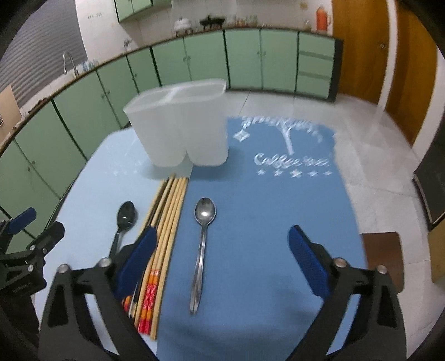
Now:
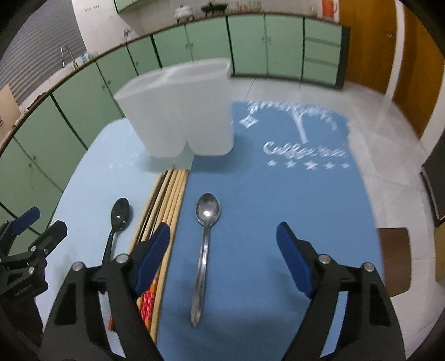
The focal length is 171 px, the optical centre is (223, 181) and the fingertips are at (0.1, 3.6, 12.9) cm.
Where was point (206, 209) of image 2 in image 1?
[204, 210]
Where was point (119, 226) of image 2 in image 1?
[124, 226]
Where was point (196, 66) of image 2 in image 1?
[196, 87]
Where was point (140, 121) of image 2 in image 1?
[145, 134]
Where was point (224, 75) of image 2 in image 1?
[220, 96]
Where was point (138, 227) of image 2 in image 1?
[142, 228]
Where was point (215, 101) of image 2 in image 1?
[212, 119]
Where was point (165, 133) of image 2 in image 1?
[168, 145]
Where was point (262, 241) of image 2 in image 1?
[253, 239]
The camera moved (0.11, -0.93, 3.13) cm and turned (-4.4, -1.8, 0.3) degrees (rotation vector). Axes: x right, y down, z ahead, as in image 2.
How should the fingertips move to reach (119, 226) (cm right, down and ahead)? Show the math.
Same point in image 1: (124, 226)
Lens distortion: too large to triangulate
Estimated depth ~ 18.7 cm
Right of the camera ~ -13.6 cm
Down from the camera ~ 5.9 cm
From the fingertips = (right, down, depth) - fingertips = (-13.6, 5.9, 18.7) - (0.1, 3.6, 12.9) = (-13.7, 2.3, 5.8) cm
Between the fingers? no
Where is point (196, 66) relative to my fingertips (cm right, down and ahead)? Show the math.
Same point in image 1: (196, 87)
Lens distortion: too large to triangulate
Estimated depth ~ 17.9 cm
Right of the camera ~ -3.4 cm
Down from the camera ~ -14.6 cm
From the fingertips = (right, down, depth) - fingertips = (-3.4, -14.6, 17.9) - (0.1, 3.6, 12.9) = (-3.5, -18.2, 5.0) cm
Between the fingers? no
